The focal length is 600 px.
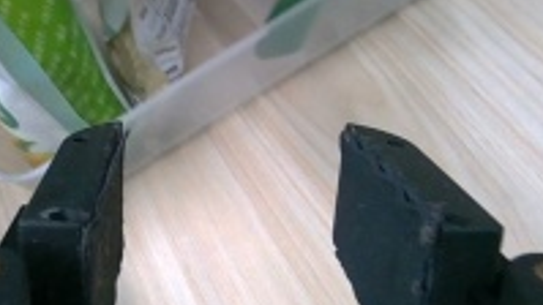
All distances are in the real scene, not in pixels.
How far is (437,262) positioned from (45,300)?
4.8cm

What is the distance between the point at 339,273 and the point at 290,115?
7.3 cm

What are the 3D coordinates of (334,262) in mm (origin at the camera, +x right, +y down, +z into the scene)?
(23, 42, 237)

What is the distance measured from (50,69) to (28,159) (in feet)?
0.210

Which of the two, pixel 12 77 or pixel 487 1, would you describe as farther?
pixel 487 1

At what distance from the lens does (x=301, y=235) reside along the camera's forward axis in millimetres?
245

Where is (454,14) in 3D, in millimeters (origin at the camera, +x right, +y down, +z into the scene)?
(79, -61, 274)

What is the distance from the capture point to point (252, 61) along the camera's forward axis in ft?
0.793

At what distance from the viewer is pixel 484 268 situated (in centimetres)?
7.7

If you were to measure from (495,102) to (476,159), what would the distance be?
2.6 centimetres

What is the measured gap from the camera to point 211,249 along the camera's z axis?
0.250m

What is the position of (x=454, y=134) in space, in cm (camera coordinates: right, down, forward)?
(7.1, -0.7, 25.0)

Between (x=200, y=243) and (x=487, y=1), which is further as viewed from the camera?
(x=487, y=1)

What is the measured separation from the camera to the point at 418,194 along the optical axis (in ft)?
0.269

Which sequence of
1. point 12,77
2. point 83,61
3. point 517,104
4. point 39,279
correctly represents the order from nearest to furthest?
point 39,279
point 12,77
point 83,61
point 517,104

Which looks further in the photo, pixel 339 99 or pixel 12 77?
pixel 339 99

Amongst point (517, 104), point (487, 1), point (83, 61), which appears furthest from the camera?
point (487, 1)

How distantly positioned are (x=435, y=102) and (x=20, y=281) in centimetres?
21.9

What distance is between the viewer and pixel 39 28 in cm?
20.7

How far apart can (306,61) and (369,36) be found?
3.2 cm

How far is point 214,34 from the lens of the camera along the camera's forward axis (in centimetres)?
29.7

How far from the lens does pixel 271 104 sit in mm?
274

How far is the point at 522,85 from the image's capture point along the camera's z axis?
0.832ft
